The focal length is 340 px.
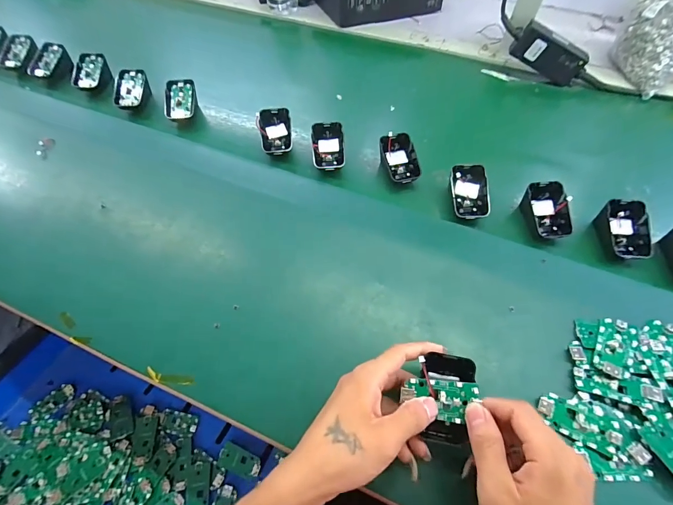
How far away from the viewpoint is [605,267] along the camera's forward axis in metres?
0.398

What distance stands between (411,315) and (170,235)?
0.304 meters

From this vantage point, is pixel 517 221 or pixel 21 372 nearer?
pixel 517 221

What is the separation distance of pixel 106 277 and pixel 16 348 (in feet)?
0.919

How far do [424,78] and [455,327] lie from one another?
63.8 centimetres

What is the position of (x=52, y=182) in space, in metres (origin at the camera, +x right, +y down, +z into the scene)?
(-0.389, -0.096, 0.466)

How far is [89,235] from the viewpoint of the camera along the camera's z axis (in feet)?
1.369

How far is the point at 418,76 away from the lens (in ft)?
2.564

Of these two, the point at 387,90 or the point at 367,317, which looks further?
the point at 387,90

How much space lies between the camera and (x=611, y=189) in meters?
0.695

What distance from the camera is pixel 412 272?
384 mm

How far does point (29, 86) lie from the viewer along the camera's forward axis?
60.2 centimetres

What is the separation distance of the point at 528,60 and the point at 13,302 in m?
0.806

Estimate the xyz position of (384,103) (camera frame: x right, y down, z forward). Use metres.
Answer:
(0.118, -0.370, 0.845)

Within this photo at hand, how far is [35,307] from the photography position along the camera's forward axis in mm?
369

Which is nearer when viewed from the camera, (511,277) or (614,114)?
(511,277)

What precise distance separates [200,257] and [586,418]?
425mm

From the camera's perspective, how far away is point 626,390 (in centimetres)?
30.6

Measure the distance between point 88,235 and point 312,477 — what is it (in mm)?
385

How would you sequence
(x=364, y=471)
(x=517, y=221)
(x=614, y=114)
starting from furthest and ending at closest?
(x=614, y=114) → (x=517, y=221) → (x=364, y=471)

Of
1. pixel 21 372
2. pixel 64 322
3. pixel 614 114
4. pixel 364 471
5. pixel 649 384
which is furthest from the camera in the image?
pixel 614 114

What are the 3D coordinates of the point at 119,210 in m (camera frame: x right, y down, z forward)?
(-0.280, -0.054, 0.440)

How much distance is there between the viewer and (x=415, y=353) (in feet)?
0.945
